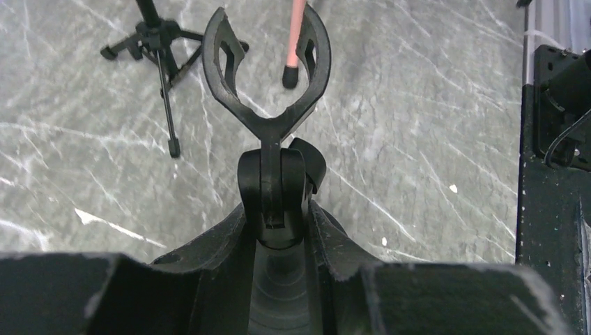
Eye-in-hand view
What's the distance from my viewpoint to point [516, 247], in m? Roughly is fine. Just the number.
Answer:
0.31
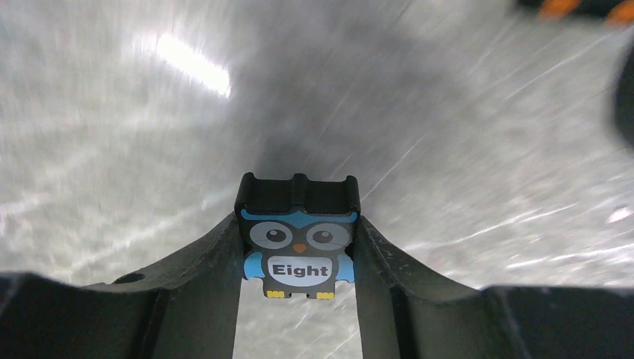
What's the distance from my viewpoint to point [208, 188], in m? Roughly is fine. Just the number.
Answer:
0.16
